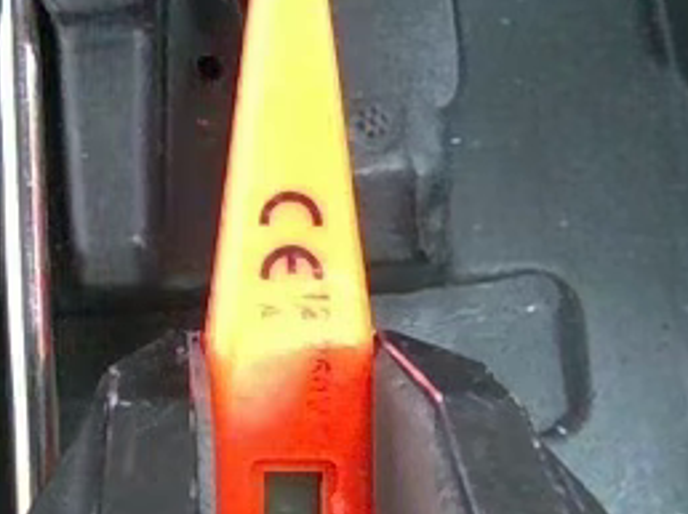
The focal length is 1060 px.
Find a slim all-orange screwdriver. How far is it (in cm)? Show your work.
Pixel: (292, 312)
Edge pixels: (206, 327), (371, 327)
Size in the image = 371 − 206 = 165 px
Real size ≈ 1.5 cm
Depth = focal length × real size ÷ size in the image = 1060 × 1.5 ÷ 165 = 9.6 cm
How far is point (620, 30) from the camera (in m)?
0.123
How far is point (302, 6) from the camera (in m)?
0.096
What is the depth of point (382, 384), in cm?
9.1
